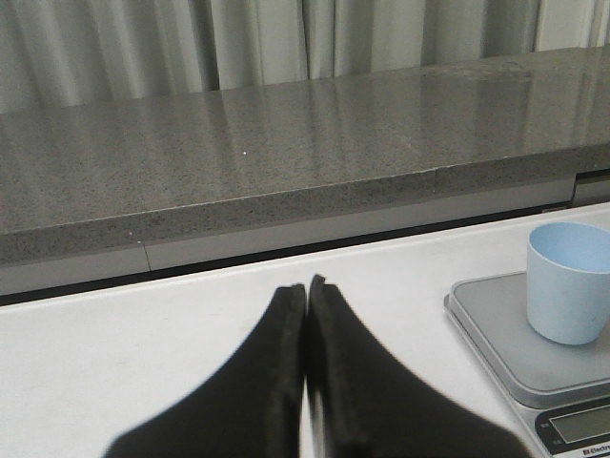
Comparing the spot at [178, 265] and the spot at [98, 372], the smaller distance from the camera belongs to the spot at [98, 372].
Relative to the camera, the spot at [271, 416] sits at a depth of 63 millimetres.
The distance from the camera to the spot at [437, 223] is 644 millimetres.
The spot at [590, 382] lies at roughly 358 millimetres from the camera.
